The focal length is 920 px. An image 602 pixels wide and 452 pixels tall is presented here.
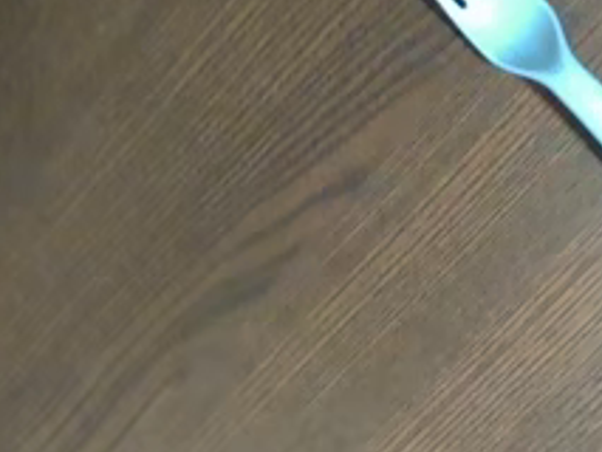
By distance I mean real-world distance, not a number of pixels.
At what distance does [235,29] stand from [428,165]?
7.8cm

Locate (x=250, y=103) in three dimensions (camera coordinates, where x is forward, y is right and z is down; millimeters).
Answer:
(307, -17, -42)

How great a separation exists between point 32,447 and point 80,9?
0.160m

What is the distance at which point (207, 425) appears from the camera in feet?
1.106

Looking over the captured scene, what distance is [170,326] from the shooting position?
1.083ft

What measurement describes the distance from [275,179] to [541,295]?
0.098 m

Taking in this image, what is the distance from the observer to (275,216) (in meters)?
0.315

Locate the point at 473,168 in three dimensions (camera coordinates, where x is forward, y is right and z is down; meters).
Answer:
(0.301, 0.057, -0.019)

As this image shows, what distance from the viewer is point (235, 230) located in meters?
0.318

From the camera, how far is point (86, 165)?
1.053 ft

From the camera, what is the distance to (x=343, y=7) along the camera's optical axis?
29.5 centimetres

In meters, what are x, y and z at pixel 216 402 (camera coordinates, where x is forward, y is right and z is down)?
(0.335, -0.029, 0.062)

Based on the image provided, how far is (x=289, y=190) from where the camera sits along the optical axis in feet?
1.025

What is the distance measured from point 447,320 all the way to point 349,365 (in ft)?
0.125

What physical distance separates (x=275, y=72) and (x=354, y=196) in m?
0.049

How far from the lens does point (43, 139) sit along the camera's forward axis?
321mm

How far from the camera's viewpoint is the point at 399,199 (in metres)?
0.307

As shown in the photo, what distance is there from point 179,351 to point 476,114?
0.133 metres
